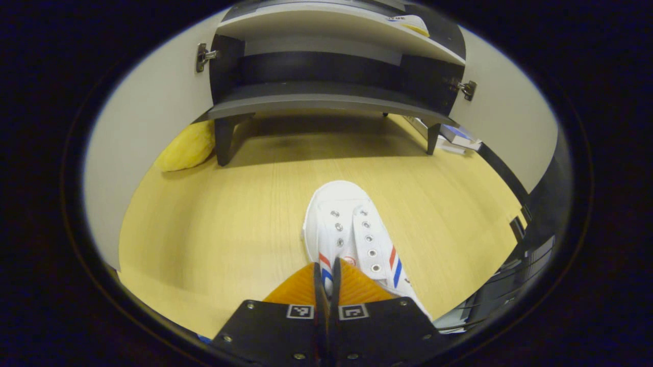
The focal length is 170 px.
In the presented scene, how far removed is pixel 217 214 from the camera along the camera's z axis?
18.2cm

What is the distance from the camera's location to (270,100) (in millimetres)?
184

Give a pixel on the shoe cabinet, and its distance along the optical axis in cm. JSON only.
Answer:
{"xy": [326, 100], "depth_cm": 19.4}

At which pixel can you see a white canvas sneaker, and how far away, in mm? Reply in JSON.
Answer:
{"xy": [352, 234], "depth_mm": 155}

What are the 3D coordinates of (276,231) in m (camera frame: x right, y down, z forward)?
(-0.058, 0.061, 0.179)

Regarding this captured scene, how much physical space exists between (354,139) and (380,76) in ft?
0.970

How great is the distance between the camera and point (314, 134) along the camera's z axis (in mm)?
335

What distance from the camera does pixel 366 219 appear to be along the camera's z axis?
0.164 m

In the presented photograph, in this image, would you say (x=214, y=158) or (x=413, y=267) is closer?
(x=413, y=267)

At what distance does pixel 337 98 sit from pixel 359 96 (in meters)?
0.056

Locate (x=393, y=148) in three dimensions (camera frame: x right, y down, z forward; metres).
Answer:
(0.147, -0.093, 0.328)

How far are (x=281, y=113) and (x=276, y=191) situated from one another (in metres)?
0.312

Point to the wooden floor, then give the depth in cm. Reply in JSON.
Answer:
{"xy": [219, 218], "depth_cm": 17.9}

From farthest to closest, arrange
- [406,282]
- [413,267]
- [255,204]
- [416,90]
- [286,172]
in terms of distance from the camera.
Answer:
[416,90] > [286,172] > [255,204] > [413,267] > [406,282]

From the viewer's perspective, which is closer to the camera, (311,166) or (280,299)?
(280,299)

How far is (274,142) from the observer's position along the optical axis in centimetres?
30.3

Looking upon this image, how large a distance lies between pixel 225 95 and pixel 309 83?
0.184 meters

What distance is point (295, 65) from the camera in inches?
12.60

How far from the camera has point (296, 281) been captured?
103 millimetres

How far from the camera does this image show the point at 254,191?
8.53 inches
